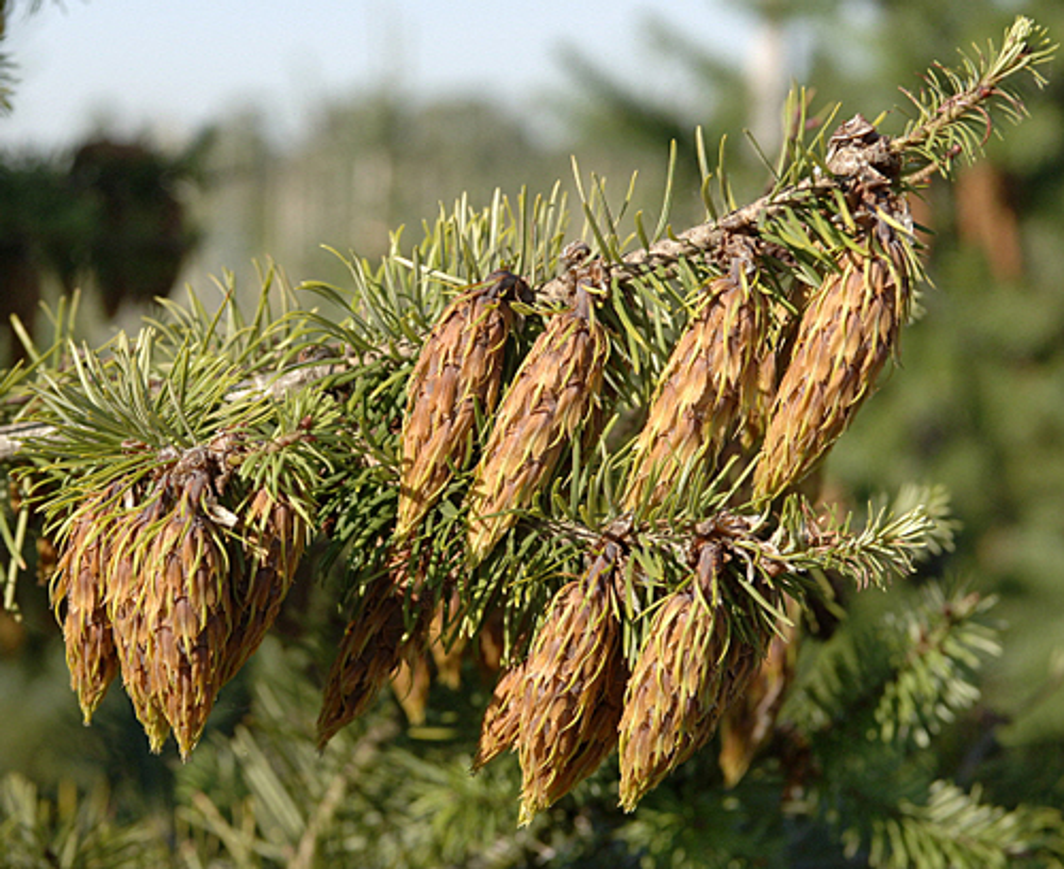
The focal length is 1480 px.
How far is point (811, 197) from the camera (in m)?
0.360
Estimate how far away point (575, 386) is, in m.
0.350
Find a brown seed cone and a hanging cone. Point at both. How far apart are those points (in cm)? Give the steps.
Brown seed cone: pixel (571, 689), depth ≈ 34.4 cm
Hanging cone: pixel (843, 320), depth ≈ 34.1 cm
Gap in the image plane ≈ 10.6 cm
Depth gap = 34.4 − 34.1 = 0.3 cm
Total distance = √(gap in the image plane² + depth gap²) = √(10.6² + 0.3²) = 10.6 cm
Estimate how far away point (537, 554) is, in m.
0.367
